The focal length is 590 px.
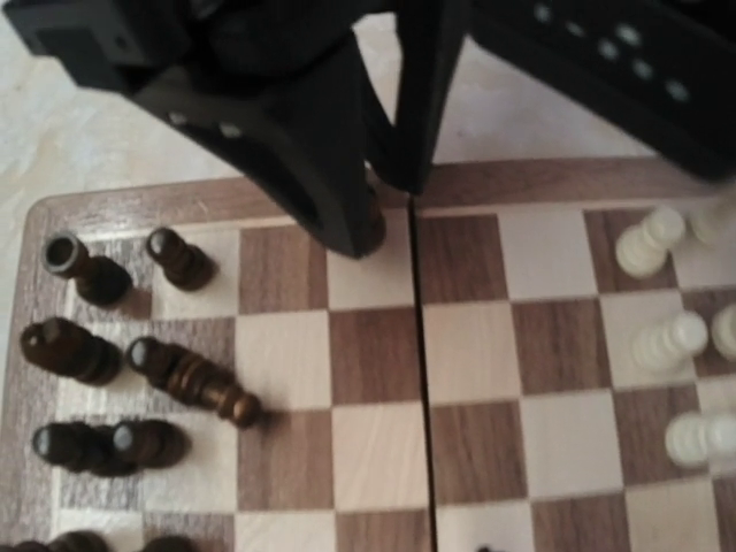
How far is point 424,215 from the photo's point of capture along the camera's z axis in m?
0.195

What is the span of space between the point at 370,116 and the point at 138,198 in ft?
0.301

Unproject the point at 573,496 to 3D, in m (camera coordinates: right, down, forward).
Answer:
(0.063, 0.066, 0.163)

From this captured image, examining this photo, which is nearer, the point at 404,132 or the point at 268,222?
the point at 404,132

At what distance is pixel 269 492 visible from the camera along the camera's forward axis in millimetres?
168

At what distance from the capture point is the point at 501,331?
0.181 m

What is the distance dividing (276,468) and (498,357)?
0.076 m

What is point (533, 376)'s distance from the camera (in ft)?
0.577

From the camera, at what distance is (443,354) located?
0.588ft

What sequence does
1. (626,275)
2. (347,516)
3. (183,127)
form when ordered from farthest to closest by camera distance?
(626,275) → (347,516) → (183,127)

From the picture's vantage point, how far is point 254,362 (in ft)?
0.595

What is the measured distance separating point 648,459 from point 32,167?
27.0 cm

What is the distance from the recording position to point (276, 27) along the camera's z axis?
90mm

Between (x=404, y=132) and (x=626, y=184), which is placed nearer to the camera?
(x=404, y=132)

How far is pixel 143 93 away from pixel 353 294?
0.094 meters

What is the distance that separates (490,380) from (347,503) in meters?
0.057

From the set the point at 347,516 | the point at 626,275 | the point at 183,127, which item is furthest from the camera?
the point at 626,275

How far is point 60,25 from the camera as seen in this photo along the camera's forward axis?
91mm

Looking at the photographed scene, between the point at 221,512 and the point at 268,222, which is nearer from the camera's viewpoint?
the point at 221,512

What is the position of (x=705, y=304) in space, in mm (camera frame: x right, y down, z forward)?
(115, 9, 181)

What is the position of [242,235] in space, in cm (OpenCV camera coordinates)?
(-4.1, -1.4, 19.6)

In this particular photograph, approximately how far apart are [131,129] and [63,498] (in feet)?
0.509

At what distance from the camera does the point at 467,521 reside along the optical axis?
0.162 metres
